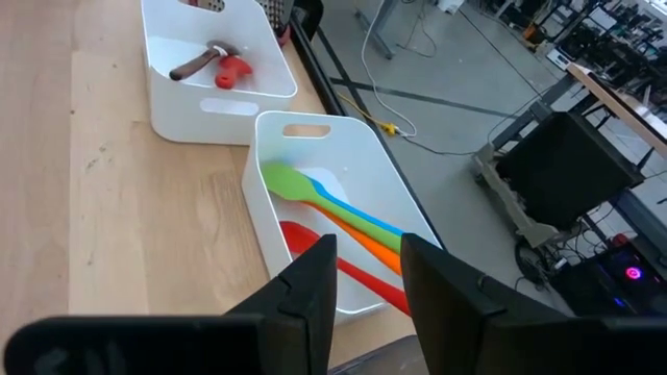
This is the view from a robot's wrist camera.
Farther one, the spot at (410, 41) or the spot at (473, 27)? The spot at (473, 27)
If I'm looking through this camera, how far away is the spot at (132, 40)? Around 16.1 inches
depth from camera for the spot at (253, 115) Around 13.6 inches
The spot at (377, 229) — depth? Around 12.3 inches
